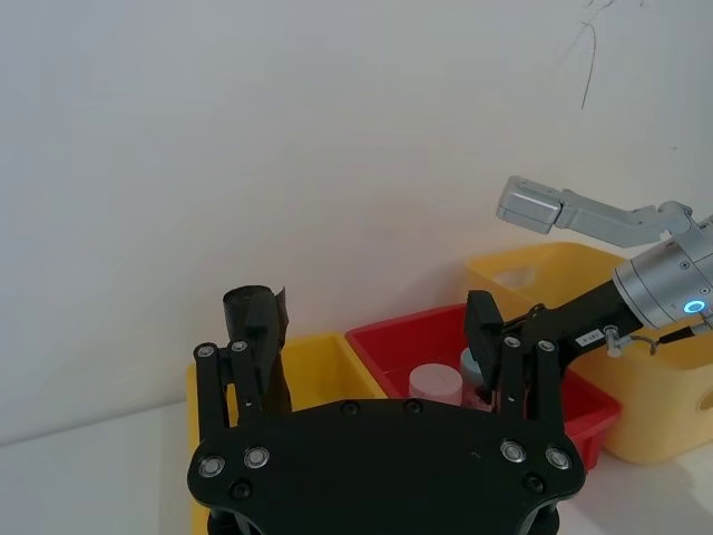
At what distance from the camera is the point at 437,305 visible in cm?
63.9

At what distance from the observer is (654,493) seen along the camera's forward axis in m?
0.417

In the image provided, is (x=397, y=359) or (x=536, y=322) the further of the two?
(x=397, y=359)

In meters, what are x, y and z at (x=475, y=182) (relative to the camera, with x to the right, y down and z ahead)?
(0.161, -0.115, 0.588)

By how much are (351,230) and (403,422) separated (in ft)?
1.428

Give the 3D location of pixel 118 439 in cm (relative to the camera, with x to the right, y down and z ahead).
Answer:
(-25.8, 18.7, 47.3)

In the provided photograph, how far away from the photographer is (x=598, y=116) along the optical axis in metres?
0.613

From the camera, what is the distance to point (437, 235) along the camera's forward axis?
59.7 cm

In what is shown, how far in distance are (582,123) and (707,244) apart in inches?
14.63

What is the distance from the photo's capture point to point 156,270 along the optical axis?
0.466 meters

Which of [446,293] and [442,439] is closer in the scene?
[442,439]

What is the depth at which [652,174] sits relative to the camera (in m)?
0.704

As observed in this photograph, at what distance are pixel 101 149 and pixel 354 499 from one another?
424mm

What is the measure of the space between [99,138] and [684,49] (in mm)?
765

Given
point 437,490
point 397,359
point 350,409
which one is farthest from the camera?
point 397,359

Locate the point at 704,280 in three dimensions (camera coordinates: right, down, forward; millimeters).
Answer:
(239, 8, 297)

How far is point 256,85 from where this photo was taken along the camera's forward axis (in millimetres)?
436

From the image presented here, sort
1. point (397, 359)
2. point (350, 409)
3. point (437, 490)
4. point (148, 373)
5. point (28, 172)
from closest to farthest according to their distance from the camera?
point (437, 490) < point (350, 409) < point (28, 172) < point (148, 373) < point (397, 359)

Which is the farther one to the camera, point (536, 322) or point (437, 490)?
point (536, 322)

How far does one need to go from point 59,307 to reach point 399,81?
0.431 meters

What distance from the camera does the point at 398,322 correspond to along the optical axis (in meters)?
0.569

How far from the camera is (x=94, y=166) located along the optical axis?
41.0 centimetres

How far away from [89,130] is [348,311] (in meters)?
0.348
